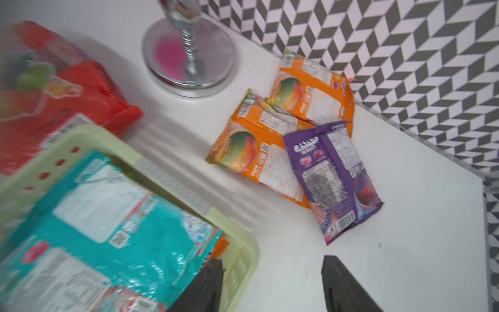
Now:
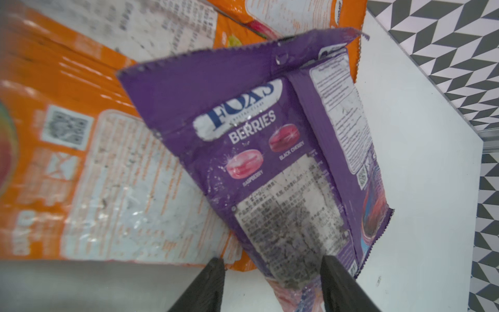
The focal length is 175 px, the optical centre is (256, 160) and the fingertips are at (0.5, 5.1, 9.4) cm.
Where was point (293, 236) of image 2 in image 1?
[322, 186]
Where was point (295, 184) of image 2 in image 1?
[322, 169]
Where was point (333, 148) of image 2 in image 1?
[337, 159]
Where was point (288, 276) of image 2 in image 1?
[320, 202]
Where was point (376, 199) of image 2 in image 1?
[364, 186]
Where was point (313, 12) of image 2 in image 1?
[330, 114]
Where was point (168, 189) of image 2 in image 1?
[283, 165]
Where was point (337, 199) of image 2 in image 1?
[339, 177]
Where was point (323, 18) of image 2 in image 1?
[335, 115]
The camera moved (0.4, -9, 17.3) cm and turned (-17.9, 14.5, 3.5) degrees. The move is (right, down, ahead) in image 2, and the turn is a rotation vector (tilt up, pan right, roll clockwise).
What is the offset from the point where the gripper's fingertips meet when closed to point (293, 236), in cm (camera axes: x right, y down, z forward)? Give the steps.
In image 1: (322, 186)
Lens distortion: small
With the camera's turn undone = (322, 186) rotated by (17.9, -14.5, -3.5) degrees = (275, 128)
Disparity in y = 128 - 236 = -108 px
Pixels from centre = 128 - 160 = -32 px
Depth = (focal length * move down - pixels from centre * move ahead) / disparity = (175 * (-9) - (-32) * 17.3) / (-108) = (-1575 - (-553.6)) / (-108) = -1021.4 / (-108) = 9.5 cm
Right of the camera ≈ 2.0 cm
Down from the camera ≈ 3.9 cm
Offset = (right, down, depth) - fingertips = (2.0, 3.9, 9.5) - (0.5, 5.1, 9.4) = (1.5, -1.2, 0.1) cm
Between the fingers? maybe
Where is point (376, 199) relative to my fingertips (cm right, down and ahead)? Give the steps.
In image 1: (364, 186)
Lens distortion: small
With the camera's turn undone = (364, 186) rotated by (17.9, -14.5, -3.5) degrees = (310, 126)
Disparity in y = 126 - 199 = -73 px
Pixels from centre = 126 - 160 = -34 px
Depth = (focal length * move down - pixels from centre * move ahead) / disparity = (175 * (-9) - (-34) * 17.3) / (-73) = (-1575 - (-588.2)) / (-73) = -986.8 / (-73) = 13.5 cm
Right of the camera ≈ 9.2 cm
Down from the camera ≈ 2.8 cm
Offset = (right, down, depth) - fingertips = (9.2, 2.8, 13.5) - (0.5, 5.1, 9.4) = (8.7, -2.3, 4.1) cm
Between the fingers? no
